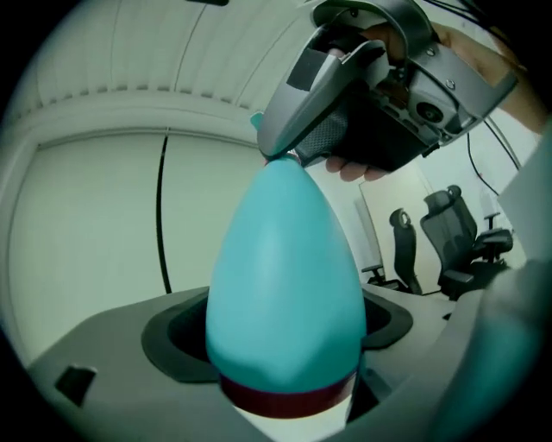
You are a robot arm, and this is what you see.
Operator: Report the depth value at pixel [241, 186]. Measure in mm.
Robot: ~1338 mm
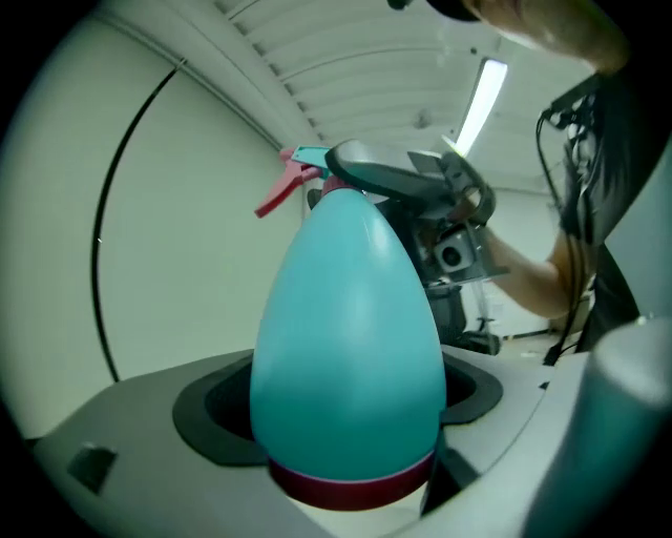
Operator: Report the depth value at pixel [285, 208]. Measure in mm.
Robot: ~1609 mm
